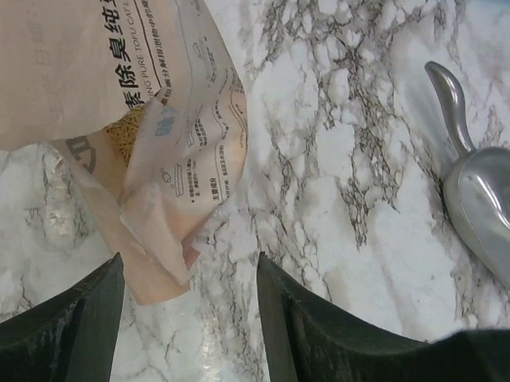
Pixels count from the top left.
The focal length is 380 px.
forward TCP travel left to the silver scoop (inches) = 7
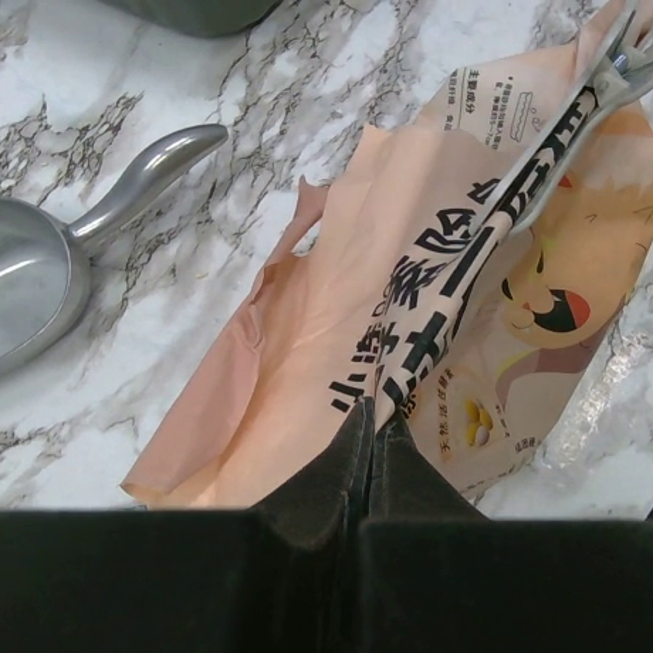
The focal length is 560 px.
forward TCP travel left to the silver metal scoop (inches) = 6
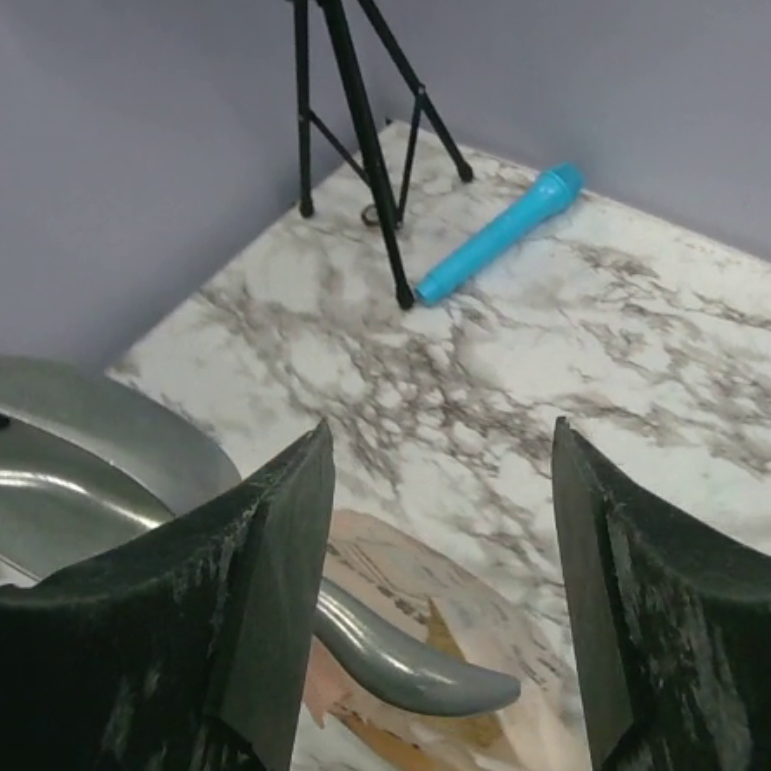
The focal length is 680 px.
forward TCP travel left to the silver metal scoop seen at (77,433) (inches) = 1
